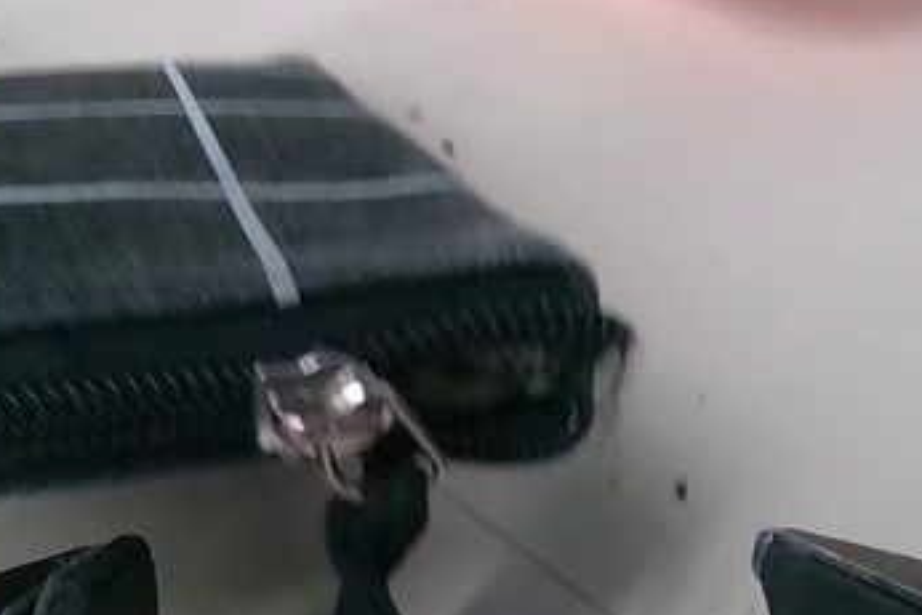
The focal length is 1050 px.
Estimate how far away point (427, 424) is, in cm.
10.5
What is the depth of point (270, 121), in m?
0.142
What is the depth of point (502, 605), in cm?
14.6
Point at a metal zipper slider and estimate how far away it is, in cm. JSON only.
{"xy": [339, 408], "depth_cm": 9.4}
